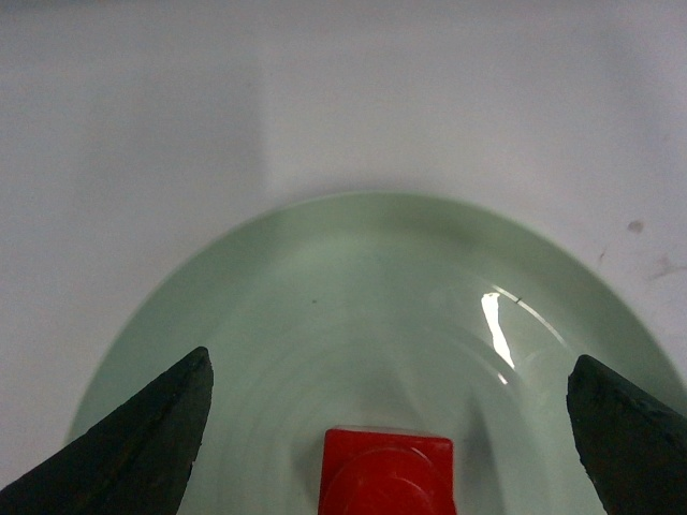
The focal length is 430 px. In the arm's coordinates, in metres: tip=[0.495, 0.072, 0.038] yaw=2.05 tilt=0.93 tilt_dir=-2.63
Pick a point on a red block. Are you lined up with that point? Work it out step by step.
Red block: pixel (385, 475)
Going straight down, the gripper lands at: (386, 386)
Offset right in the image ≈ -0.001 m
Offset up in the image ≈ -0.024 m
Image right, in the arm's axes = (cos(yaw), sin(yaw)) = (cos(2.05), sin(2.05)) = (-0.461, 0.887)
Image up, in the arm's axes = (-sin(yaw), cos(yaw)) = (-0.887, -0.461)
Move = offset right × image right + offset up × image up = -0.001 × (-0.461, 0.887) + (-0.024) × (-0.887, -0.461) = (0.022, 0.010) m
Goal = tip + move = (0.495, 0.072) + (0.022, 0.010) = (0.517, 0.082) m
Distance to move = √(0.022² + 0.010²) = 0.024 m
Lined up (within 0.02 m)? 0.024 ≥ 0.02, so no
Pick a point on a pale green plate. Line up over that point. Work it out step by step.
Pale green plate: pixel (354, 278)
Going straight down, the gripper lands at: (386, 386)
Offset right in the image ≈ -0.011 m
Offset up in the image ≈ 0.036 m
Image right, in the arm's axes = (cos(yaw), sin(yaw)) = (cos(2.05), sin(2.05)) = (-0.461, 0.887)
Image up, in the arm's axes = (-sin(yaw), cos(yaw)) = (-0.887, -0.461)
Move = offset right × image right + offset up × image up = -0.011 × (-0.461, 0.887) + 0.036 × (-0.887, -0.461) = (-0.027, -0.026) m
Goal = tip + move = (0.495, 0.072) + (-0.027, -0.026) = (0.468, 0.046) m
Distance to move = √((-0.027)² + (-0.026)²) = 0.037 m
Lined up before moving (within 0.02 m)? 0.037 ≥ 0.02, so no
